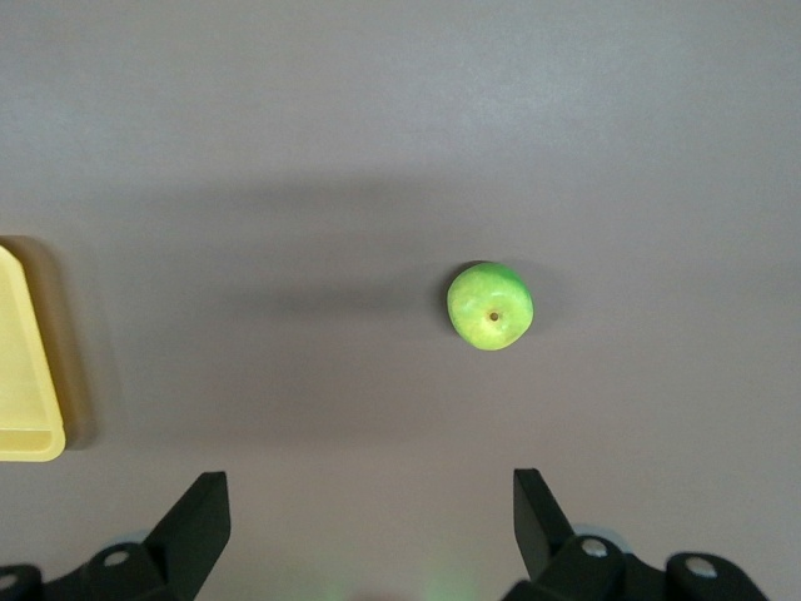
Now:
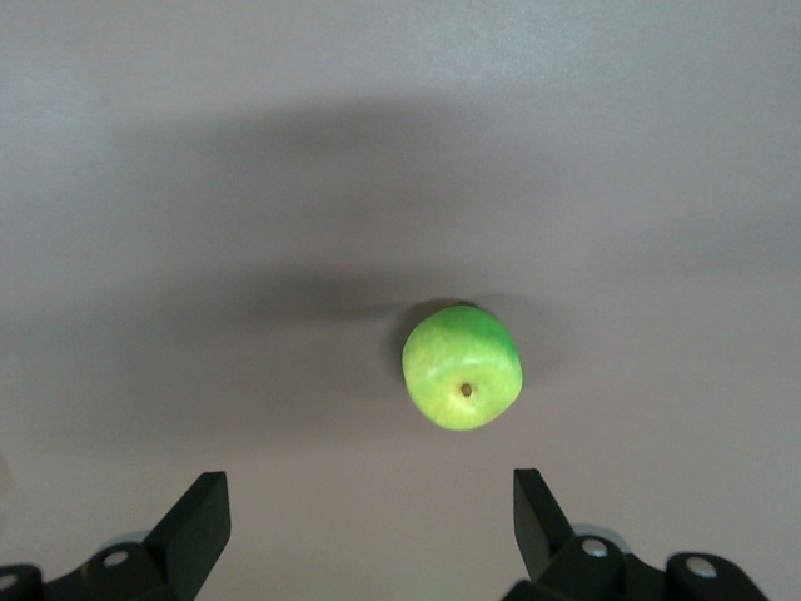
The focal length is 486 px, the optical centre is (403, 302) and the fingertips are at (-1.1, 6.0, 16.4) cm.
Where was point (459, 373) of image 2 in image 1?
[491, 301]
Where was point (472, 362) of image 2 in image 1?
[500, 294]
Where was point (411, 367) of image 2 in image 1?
[455, 298]
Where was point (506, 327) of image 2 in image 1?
[522, 278]
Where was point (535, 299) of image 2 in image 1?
[543, 262]
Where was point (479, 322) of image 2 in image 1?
[505, 270]
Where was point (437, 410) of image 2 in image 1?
[473, 329]
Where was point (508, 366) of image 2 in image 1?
[524, 299]
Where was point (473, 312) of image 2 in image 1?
[500, 265]
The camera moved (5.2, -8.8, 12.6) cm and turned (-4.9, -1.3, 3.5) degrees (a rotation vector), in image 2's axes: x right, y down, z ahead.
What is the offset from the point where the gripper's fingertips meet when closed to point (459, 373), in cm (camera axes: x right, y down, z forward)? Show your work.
Same point in image 1: (491, 301)
Lens distortion: small
Without the rotation = (491, 301) rotated by (4.9, 1.3, -3.5) degrees = (501, 253)
Shift in y = 253 - 373 = -120 px
Pixels from centre = 253 - 302 = -49 px
Depth = (focal length × move down - pixels from centre × move ahead) / shift = (486 × (-8.8) - (-49) × 12.6) / (-120) = (-4276.8 - (-617.4)) / (-120) = -3659.4 / (-120) = 30.5 cm
Right of the camera = (x - centre x) × depth / focal length = (459 - 403) × 30.5 / 486 = 3.5 cm
Down from the camera = (y - centre y) × depth / focal length = (373 - 302) × 30.5 / 486 = 4.5 cm
From the fingertips = (right, down, depth) - fingertips = (3.5, 4.5, 30.5) - (-1.1, 6.0, 16.4) = (4.6, -1.5, 14.1) cm
Between the fingers? no
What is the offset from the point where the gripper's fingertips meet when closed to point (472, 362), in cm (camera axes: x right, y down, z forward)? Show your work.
Same point in image 1: (500, 294)
Lens distortion: small
Without the rotation = (500, 294) rotated by (4.9, 1.3, -3.5) degrees = (510, 246)
Shift in y = 246 - 362 = -116 px
Pixels from centre = 246 - 302 = -56 px
Depth = (focal length × move down - pixels from centre × move ahead) / shift = (486 × (-8.8) - (-56) × 12.6) / (-116) = (-4276.8 - (-705.6)) / (-116) = -3571.2 / (-116) = 30.8 cm
Right of the camera = (x - centre x) × depth / focal length = (472 - 403) × 30.8 / 486 = 4.4 cm
Down from the camera = (y - centre y) × depth / focal length = (362 - 302) × 30.8 / 486 = 3.8 cm
From the fingertips = (right, down, depth) - fingertips = (4.4, 3.8, 30.8) - (-1.1, 6.0, 16.4) = (5.5, -2.2, 14.4) cm
Between the fingers? no
